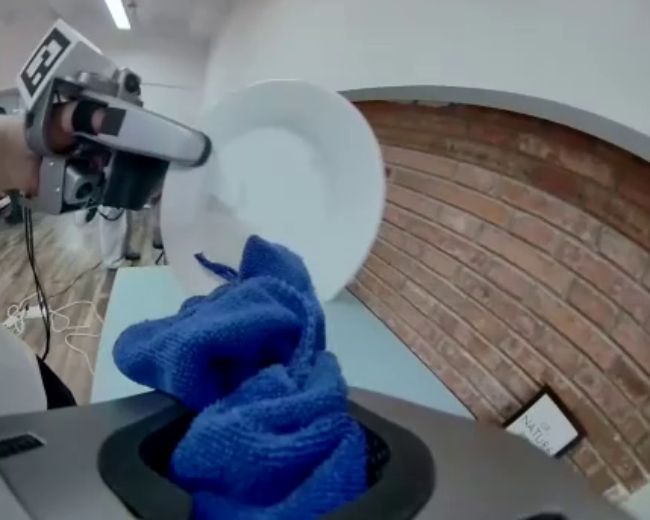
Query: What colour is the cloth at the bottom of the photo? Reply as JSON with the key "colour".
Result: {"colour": "blue"}
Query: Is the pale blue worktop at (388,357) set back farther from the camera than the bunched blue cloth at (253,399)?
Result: yep
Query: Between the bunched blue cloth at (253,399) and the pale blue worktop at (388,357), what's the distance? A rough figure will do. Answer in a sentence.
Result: The distance from the bunched blue cloth at (253,399) to the pale blue worktop at (388,357) is 639 millimetres.
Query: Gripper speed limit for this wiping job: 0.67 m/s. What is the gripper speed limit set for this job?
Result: 0.67 m/s
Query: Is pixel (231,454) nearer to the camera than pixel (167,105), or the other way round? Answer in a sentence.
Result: Of pixel (231,454) and pixel (167,105), the one nearer the lens is pixel (231,454).
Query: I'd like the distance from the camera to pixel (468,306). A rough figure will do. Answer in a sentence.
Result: The camera is separated from pixel (468,306) by 557 millimetres.
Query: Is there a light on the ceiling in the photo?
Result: Yes, there is
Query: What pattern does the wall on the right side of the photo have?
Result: Rows of bricks
